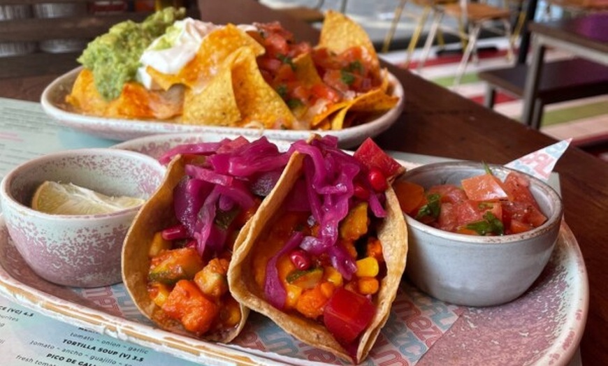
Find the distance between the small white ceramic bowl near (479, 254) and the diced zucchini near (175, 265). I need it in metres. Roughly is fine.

0.15 m

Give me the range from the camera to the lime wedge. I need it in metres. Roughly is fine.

0.52 m

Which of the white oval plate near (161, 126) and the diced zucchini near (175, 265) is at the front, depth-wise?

The diced zucchini

